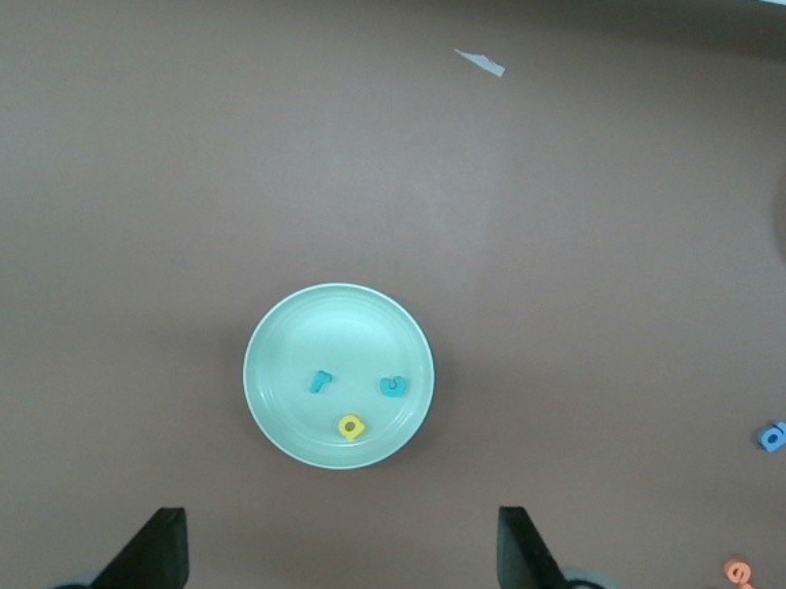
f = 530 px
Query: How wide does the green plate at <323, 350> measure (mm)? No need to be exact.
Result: 197
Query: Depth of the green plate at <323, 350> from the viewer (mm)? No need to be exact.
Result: 563
